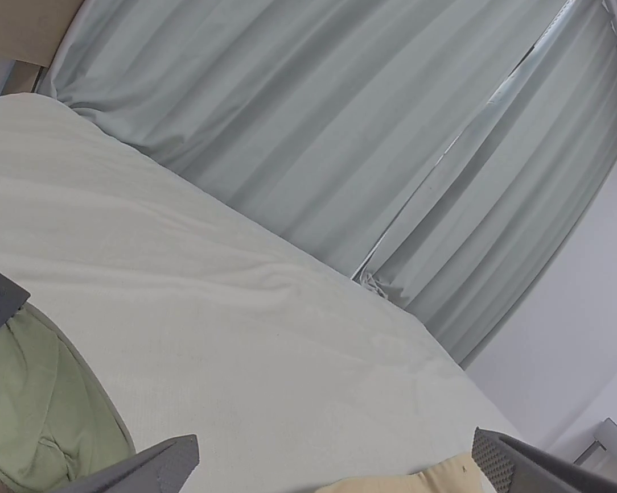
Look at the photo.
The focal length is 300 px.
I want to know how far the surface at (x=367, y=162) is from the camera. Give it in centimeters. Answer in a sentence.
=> The z-distance from the camera to the surface at (x=367, y=162) is 117.0 cm.
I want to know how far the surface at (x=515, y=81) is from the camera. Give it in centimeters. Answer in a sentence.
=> The z-distance from the camera to the surface at (x=515, y=81) is 116.7 cm.
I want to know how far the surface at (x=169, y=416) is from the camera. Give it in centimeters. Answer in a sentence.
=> The z-distance from the camera to the surface at (x=169, y=416) is 20.7 cm.
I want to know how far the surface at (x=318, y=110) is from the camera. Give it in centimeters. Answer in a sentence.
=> The z-distance from the camera to the surface at (x=318, y=110) is 103.5 cm.
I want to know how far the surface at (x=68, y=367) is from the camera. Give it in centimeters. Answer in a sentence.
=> The z-distance from the camera to the surface at (x=68, y=367) is 15.4 cm.
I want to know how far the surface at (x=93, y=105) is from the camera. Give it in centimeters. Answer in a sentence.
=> The z-distance from the camera to the surface at (x=93, y=105) is 79.2 cm.
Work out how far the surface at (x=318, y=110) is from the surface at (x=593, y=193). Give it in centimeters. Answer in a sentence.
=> The 3D distance between the surface at (x=318, y=110) and the surface at (x=593, y=193) comes to 217.2 cm.
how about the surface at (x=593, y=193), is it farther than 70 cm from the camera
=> Yes
